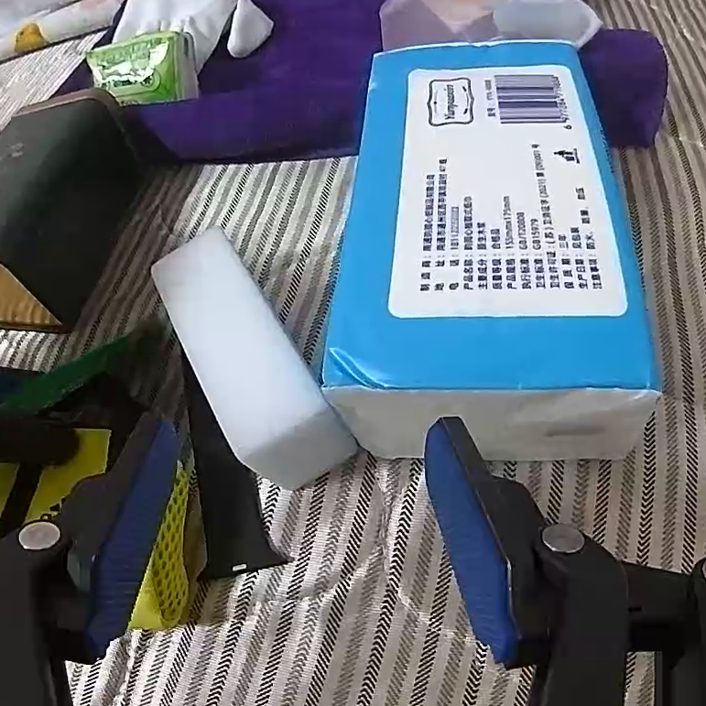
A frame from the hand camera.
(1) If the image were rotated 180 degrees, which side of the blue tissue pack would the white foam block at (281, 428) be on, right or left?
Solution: right
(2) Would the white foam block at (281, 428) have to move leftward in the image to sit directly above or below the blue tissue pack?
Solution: no
